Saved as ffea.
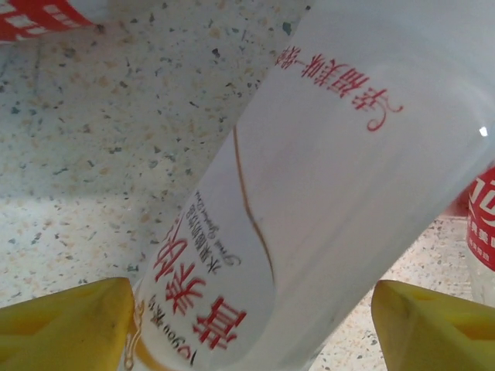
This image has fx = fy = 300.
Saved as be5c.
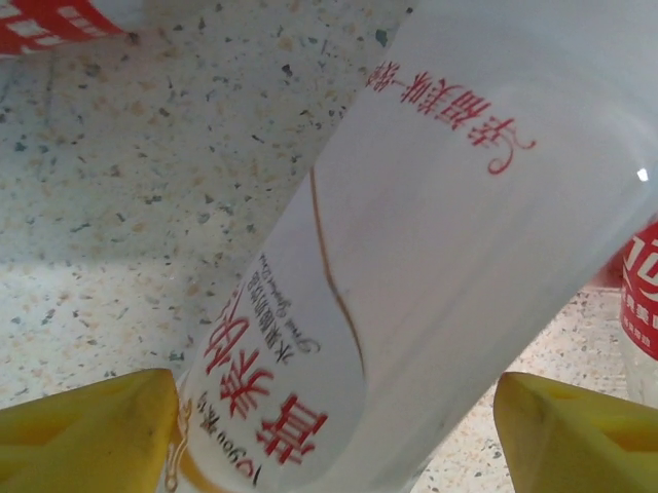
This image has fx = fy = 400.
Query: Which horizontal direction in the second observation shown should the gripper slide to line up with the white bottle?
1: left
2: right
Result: 2
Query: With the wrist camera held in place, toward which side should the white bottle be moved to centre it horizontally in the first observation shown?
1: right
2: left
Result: 2
